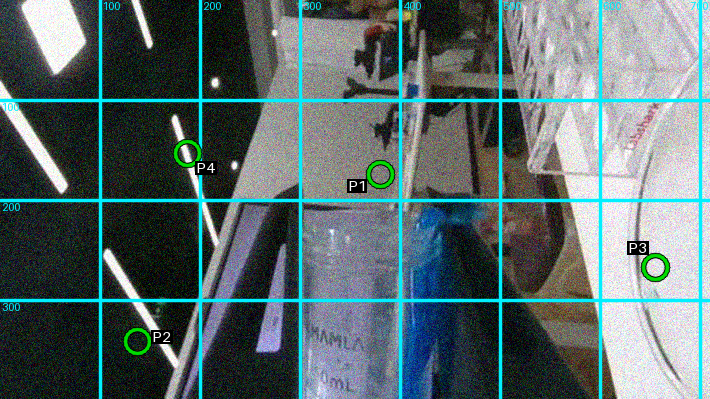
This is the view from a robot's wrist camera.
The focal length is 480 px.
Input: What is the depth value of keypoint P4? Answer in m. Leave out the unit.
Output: 5.4
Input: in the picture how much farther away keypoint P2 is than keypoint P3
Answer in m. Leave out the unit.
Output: 4.4
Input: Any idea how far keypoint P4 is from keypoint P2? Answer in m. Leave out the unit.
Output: 2.1
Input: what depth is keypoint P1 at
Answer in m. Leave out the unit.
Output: 4.1
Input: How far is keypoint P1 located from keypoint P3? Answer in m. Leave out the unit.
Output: 4.0
